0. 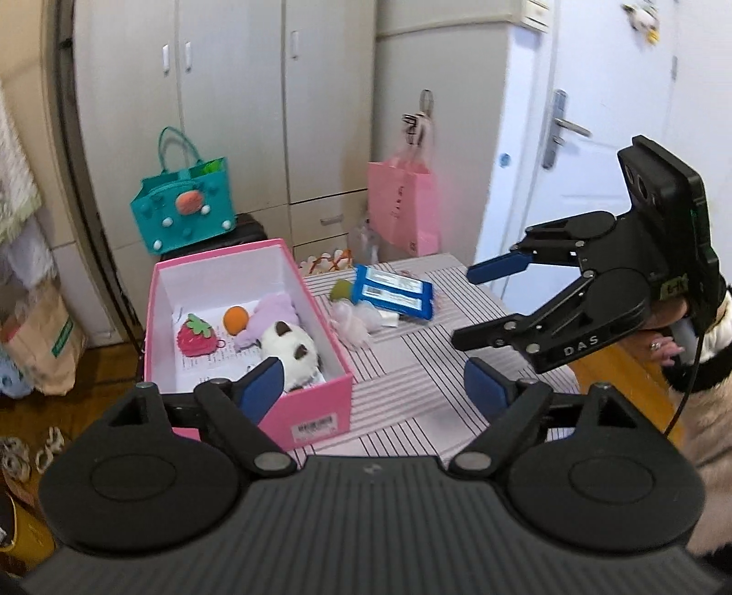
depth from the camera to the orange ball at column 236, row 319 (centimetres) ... 46.8
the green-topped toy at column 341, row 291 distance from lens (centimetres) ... 54.7
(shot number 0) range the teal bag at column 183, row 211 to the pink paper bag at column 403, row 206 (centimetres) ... 65.6
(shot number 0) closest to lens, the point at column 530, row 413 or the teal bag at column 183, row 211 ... point at column 530, row 413
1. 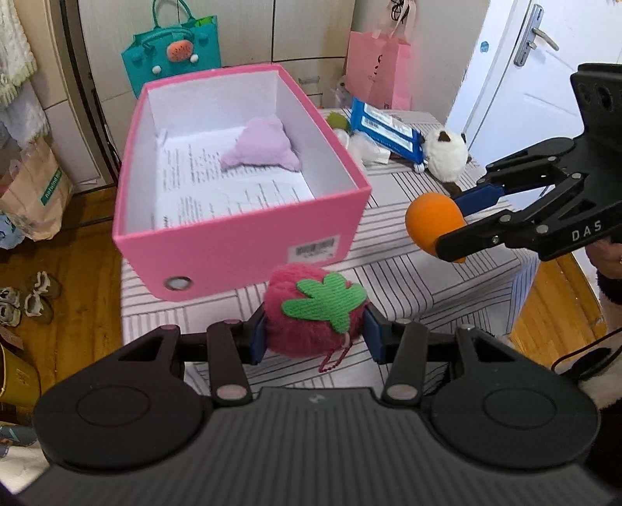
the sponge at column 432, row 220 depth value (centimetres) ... 17.7
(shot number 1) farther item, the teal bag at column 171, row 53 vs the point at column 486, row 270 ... teal bag at column 171, row 53
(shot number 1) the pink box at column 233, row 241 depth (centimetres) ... 21.5
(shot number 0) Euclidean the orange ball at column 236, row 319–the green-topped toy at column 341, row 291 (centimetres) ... 17.3
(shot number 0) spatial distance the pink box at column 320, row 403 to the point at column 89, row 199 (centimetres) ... 114.6
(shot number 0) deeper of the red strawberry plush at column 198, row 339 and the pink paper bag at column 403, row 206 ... pink paper bag
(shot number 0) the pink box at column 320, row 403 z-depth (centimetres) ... 31.0
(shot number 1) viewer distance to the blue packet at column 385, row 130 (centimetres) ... 40.9
